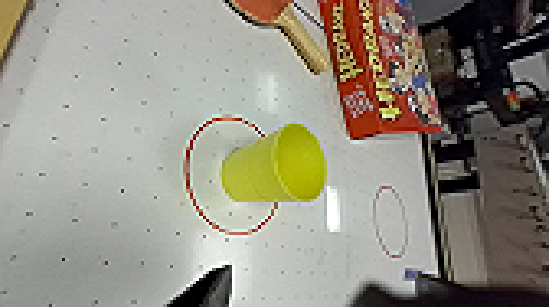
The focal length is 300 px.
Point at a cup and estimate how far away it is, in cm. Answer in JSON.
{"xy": [272, 164], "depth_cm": 24.2}
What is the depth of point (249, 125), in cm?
34.3
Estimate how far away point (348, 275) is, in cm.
41.0
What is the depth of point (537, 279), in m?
1.448
